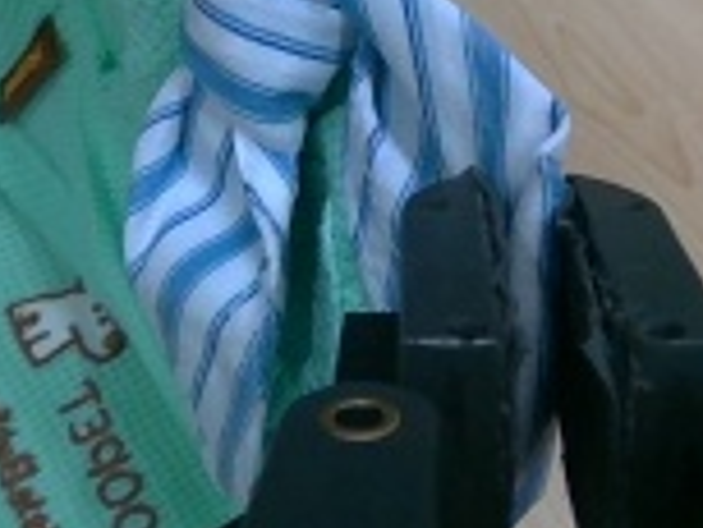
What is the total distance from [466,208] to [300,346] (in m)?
0.03

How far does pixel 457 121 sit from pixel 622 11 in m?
0.23

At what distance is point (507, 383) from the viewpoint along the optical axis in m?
0.08

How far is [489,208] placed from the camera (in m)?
0.09

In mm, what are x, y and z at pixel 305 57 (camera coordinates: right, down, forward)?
(-4, -20, 97)

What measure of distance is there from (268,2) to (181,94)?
0.051 ft

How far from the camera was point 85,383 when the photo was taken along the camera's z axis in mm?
216

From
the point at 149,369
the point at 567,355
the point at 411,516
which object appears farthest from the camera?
the point at 149,369

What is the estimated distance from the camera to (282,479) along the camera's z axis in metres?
0.06

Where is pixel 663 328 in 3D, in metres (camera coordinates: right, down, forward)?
(0.023, 0.005, 0.074)

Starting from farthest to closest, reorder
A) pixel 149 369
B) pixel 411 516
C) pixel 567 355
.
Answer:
pixel 149 369
pixel 567 355
pixel 411 516

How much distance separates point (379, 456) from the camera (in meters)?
0.07

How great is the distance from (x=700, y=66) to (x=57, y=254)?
19.2cm

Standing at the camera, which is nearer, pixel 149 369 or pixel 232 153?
pixel 232 153

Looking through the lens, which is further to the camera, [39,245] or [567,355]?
[39,245]

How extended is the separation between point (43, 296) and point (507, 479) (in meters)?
0.16

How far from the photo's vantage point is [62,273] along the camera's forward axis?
223mm

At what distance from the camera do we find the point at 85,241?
0.710 ft

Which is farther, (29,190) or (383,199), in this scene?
(29,190)

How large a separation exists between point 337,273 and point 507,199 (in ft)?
0.07

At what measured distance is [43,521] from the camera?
206 millimetres

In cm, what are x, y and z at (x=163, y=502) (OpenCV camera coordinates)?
(-3.8, 4.8, 21.1)

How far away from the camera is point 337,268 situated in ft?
0.33
